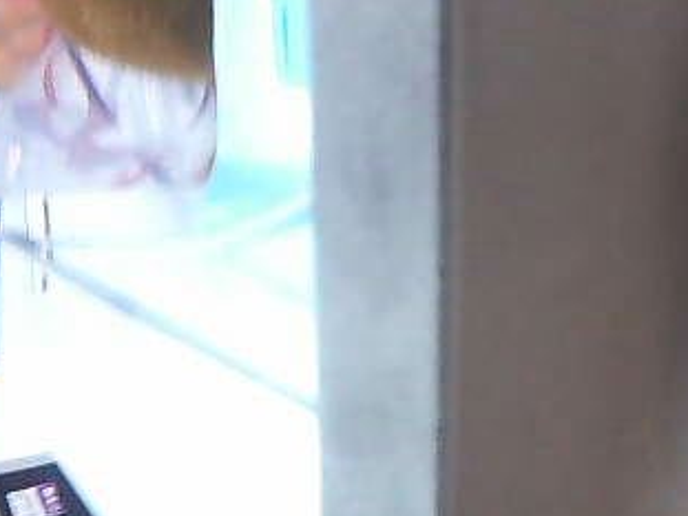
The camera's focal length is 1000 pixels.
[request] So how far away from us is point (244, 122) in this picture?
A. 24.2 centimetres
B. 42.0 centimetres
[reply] A
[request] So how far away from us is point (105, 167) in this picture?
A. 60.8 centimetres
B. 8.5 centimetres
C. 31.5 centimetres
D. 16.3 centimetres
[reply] C
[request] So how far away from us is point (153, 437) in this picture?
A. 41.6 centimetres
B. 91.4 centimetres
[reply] A
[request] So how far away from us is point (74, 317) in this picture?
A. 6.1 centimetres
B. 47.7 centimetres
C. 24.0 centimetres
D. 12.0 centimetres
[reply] B
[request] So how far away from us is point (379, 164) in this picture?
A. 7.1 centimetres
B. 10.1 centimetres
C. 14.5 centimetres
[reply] A
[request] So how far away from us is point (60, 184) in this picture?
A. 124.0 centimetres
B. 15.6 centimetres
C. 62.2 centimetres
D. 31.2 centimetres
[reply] D
